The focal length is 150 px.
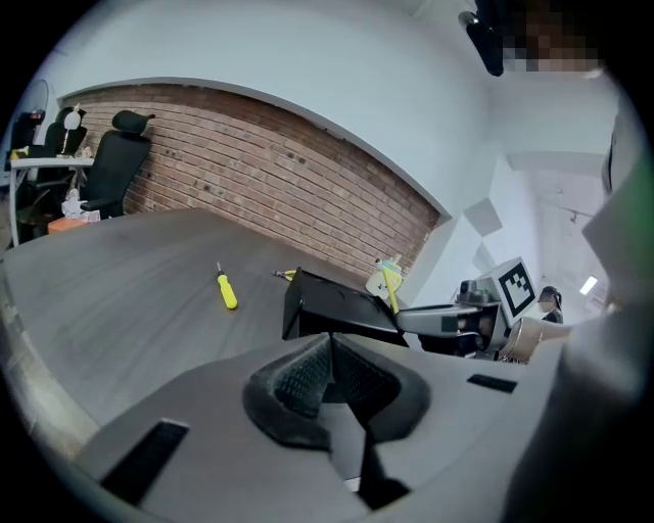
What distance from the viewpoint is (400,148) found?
2.288 feet

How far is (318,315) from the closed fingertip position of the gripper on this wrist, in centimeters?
12.8

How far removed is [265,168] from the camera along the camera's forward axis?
0.729 meters

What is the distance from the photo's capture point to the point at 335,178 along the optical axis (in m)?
0.816

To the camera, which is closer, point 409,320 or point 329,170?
point 409,320

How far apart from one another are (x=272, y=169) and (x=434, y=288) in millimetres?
1314

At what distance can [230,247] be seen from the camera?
430 millimetres

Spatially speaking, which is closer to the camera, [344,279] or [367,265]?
[344,279]

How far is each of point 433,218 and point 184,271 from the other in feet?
4.530

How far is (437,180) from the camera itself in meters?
0.795

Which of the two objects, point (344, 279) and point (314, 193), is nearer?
point (344, 279)

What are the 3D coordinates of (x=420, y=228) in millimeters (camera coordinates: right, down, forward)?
(686, -231, 1023)

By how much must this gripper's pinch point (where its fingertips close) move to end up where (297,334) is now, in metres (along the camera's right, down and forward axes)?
(-0.045, 0.041, 0.071)

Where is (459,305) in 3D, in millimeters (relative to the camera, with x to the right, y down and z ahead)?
(179, 63, 167)

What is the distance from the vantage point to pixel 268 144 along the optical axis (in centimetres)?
68.7

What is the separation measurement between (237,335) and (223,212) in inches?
32.10

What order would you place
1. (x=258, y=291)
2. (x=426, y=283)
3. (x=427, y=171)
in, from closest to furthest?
1. (x=258, y=291)
2. (x=427, y=171)
3. (x=426, y=283)

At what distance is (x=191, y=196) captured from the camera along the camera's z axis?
68.3 cm

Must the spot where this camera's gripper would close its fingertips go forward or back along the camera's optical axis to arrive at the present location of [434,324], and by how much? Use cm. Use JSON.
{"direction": "forward", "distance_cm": 4.3}

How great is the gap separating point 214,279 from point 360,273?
0.901 meters

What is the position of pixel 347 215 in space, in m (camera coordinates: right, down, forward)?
(0.125, -0.268, 0.899)

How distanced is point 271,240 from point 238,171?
0.450 metres

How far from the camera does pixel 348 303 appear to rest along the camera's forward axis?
12.36 inches

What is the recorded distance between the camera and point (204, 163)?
644 millimetres

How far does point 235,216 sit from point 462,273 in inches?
65.03

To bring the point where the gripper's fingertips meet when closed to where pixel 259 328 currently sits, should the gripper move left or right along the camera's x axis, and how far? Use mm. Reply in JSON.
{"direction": "left", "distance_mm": 119}

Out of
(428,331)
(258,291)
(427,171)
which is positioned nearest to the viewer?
(428,331)
